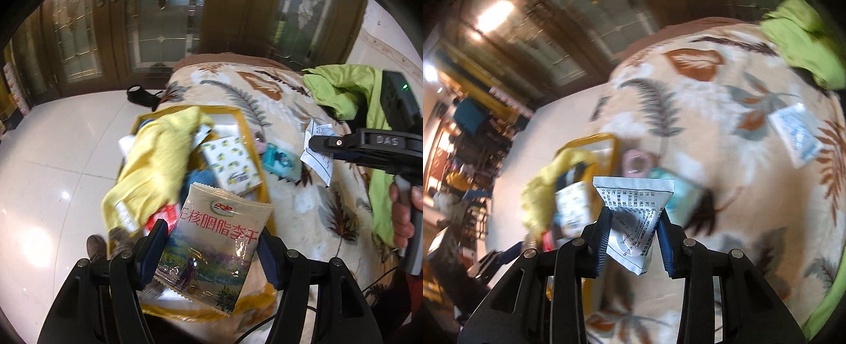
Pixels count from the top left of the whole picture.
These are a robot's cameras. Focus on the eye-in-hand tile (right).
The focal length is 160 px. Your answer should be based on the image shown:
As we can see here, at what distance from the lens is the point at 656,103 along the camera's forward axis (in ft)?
0.904

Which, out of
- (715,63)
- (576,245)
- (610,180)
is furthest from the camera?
(715,63)

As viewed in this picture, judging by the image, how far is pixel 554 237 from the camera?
239mm

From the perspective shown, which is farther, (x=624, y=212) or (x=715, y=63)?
(x=715, y=63)

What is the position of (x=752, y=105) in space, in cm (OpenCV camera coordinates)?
(18.4, -10.3, 18.5)

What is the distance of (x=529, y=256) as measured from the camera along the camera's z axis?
62 millimetres

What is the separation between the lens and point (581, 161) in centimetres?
25.5

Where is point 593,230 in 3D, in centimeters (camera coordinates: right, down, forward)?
(-2.3, 3.3, 8.7)

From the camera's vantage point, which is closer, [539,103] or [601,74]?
[601,74]

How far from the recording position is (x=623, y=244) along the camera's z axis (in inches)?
4.36

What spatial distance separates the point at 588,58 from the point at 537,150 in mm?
1035

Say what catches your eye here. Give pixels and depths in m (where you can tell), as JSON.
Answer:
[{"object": "leaf-patterned blanket", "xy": [727, 198], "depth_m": 0.173}, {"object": "white printed sachet", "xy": [634, 201], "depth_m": 0.103}, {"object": "desiccant packet", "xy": [796, 135]}]

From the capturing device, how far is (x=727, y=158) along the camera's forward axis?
7.30 inches

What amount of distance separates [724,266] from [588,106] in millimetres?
1387

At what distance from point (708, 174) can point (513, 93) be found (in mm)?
2726

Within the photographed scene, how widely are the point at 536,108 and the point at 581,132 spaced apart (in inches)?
65.74

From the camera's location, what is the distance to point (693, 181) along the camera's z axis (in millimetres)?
202

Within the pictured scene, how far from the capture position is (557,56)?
1.044 m
